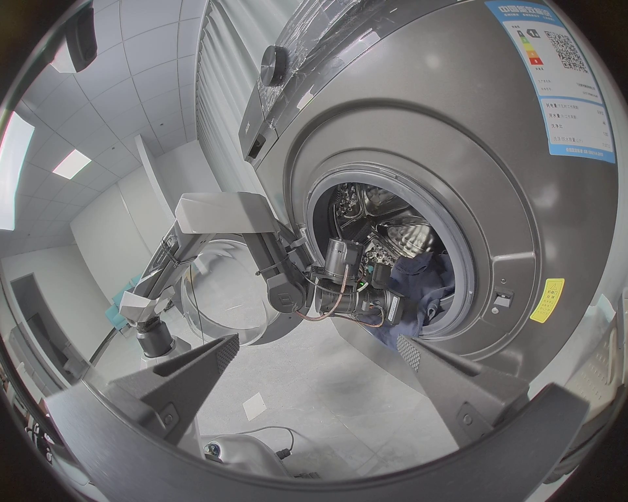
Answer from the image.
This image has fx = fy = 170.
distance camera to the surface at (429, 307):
28 centimeters
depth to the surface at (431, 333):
23 centimeters
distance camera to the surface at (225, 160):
220 centimeters
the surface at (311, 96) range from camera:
16 centimeters
